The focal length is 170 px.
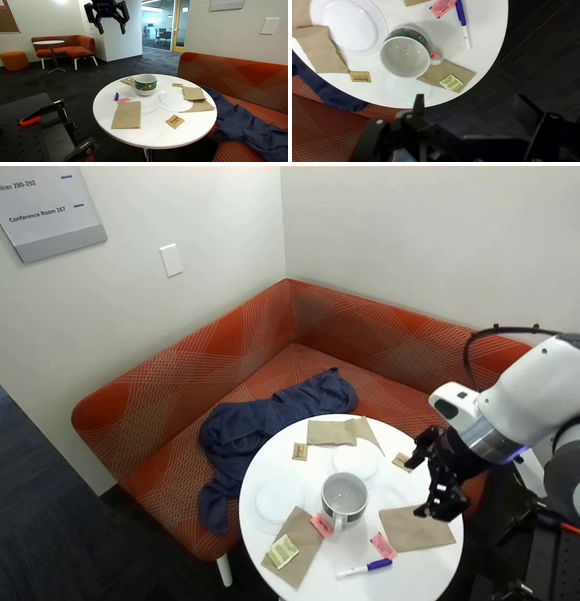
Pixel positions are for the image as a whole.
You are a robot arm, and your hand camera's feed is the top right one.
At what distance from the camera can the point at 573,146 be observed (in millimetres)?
113

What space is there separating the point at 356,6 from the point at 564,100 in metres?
1.977

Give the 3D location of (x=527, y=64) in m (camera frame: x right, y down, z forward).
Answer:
(0.764, -0.143, 1.398)

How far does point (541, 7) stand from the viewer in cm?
111.5

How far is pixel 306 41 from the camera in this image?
45.5cm

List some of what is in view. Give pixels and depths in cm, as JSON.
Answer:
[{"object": "marker", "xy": [464, 25], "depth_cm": 41.6}]

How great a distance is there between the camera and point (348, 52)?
1.570 ft

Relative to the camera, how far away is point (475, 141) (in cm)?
9.2

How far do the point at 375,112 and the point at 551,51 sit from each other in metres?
1.385

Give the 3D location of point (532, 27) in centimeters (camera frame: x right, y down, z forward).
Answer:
(69.2, -39.4, 120.4)

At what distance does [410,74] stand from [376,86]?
0.645 feet

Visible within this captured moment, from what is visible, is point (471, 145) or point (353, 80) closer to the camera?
point (471, 145)

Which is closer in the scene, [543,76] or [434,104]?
[434,104]

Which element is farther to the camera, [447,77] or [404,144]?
[447,77]

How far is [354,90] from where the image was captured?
58.6 cm

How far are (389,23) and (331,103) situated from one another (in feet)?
2.271

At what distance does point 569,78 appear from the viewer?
4.830 ft

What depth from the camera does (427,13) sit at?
41.1 centimetres
